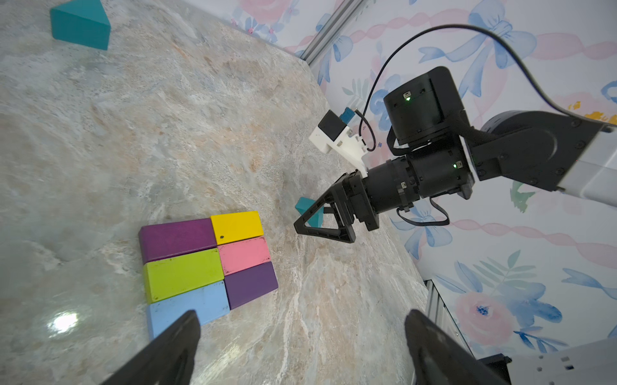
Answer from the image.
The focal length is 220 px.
fingertips → the slab at (207, 262): 14.4 cm
